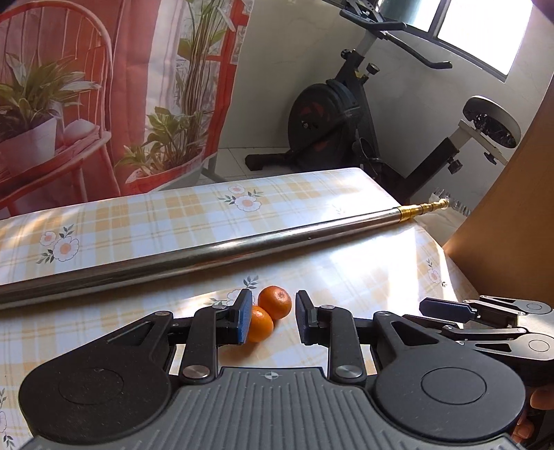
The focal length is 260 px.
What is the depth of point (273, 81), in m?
1.205
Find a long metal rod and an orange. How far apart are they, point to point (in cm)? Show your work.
Long metal rod: at (160, 266), depth ~ 24.6 cm
Orange: at (274, 299), depth ~ 25.0 cm
Difference in the image plane ~ 12.0 cm
Depth difference = 25.0 - 24.6 = 0.4 cm
Straight-line distance = sqrt(difference in the image plane**2 + depth difference**2) = sqrt(12.0**2 + 0.4**2) = 12.0 cm
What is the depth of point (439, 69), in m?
0.787
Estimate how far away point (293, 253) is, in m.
0.337
